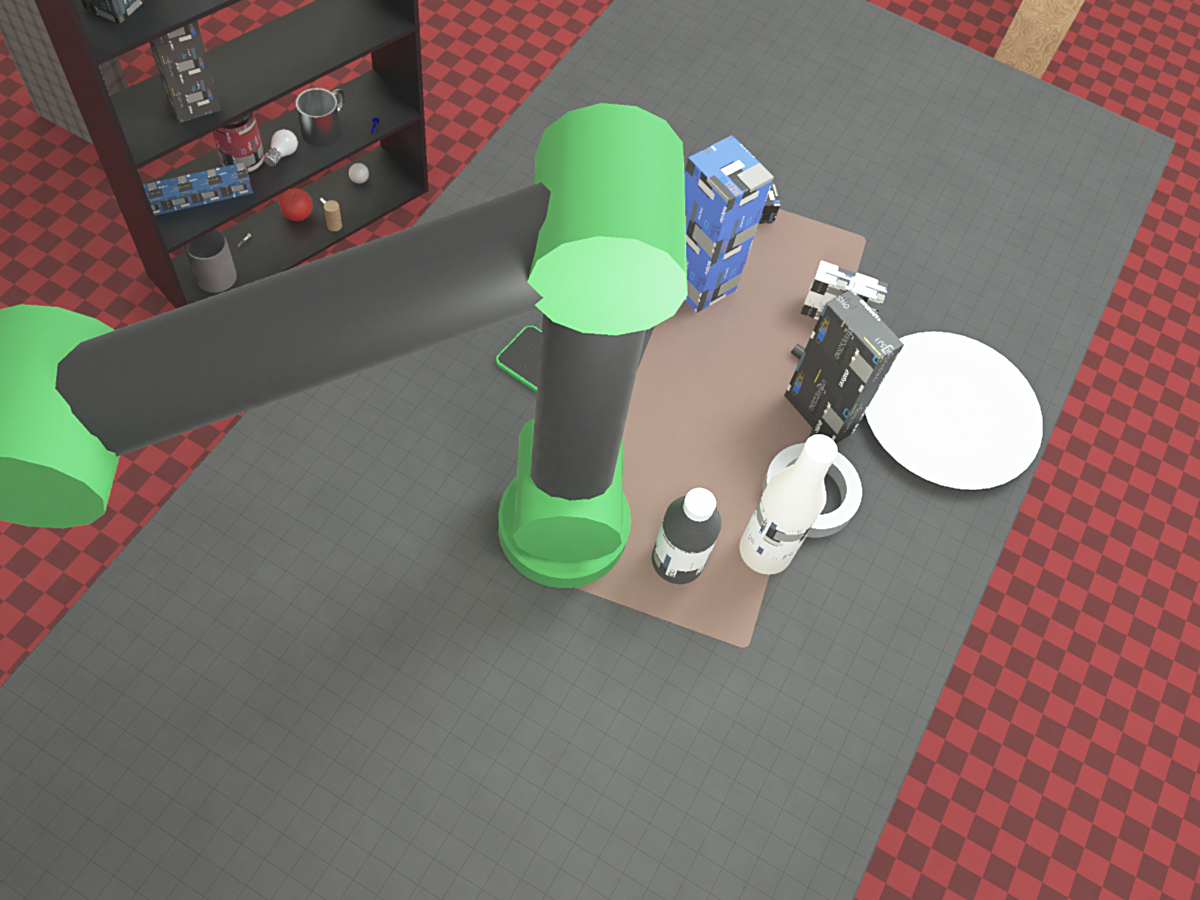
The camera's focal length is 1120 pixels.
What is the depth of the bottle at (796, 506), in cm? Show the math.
Real span ≈ 5.7 cm
Edges: (765, 491), (817, 517)
Span in the image = √((817 − 765)² + (517 − 491)²) = 58 px
Distance from the camera = focal length × real span ÷ span in the image = 1120 × 5.7 ÷ 58 = 110.1 cm
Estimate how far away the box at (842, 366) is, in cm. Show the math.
Real span ≈ 9.5 cm
Edges: (806, 345), (879, 387)
Span in the image = √((879 − 806)² + (387 − 345)²) = 84 px
Distance from the camera = focal length × real span ÷ span in the image = 1120 × 9.5 ÷ 84 = 126.7 cm
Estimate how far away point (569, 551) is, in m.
1.150
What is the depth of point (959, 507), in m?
1.305
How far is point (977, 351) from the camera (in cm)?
139.9
